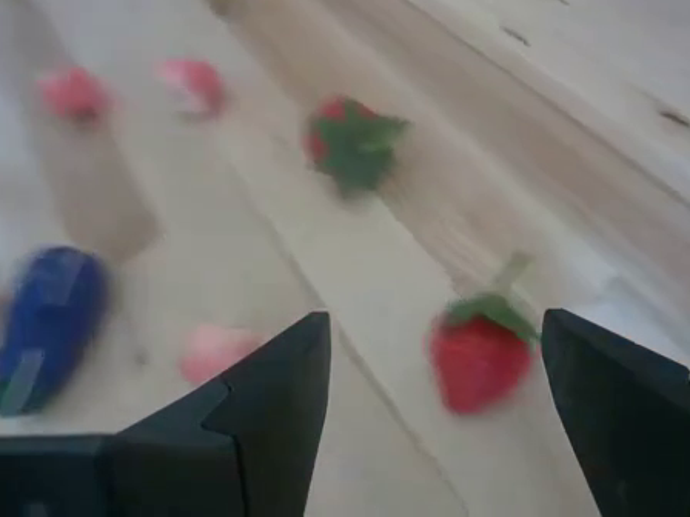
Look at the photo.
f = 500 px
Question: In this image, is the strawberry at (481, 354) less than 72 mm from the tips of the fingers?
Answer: yes

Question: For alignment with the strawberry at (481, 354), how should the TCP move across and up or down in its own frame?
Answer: right: 16 mm, down: 28 mm

